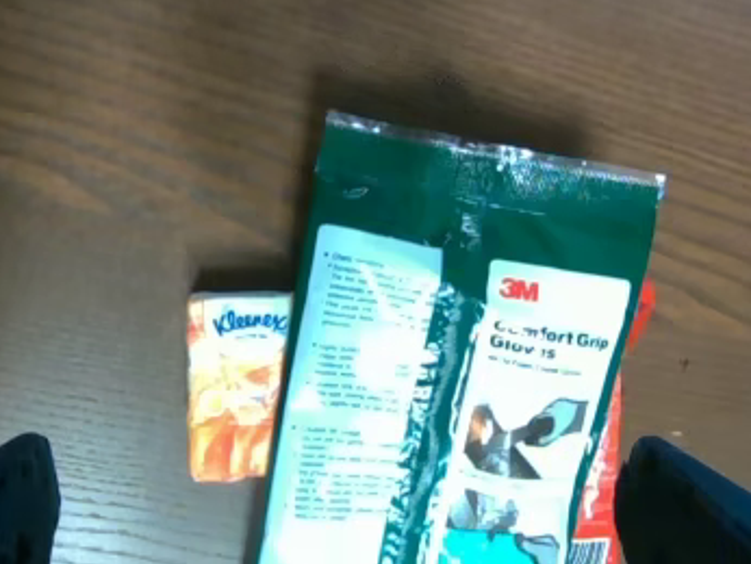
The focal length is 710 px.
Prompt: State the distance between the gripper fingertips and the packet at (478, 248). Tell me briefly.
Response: 0.197 m, roughly.

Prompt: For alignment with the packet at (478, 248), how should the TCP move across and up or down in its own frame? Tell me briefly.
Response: Shift 0.059 m right and 0.060 m down.

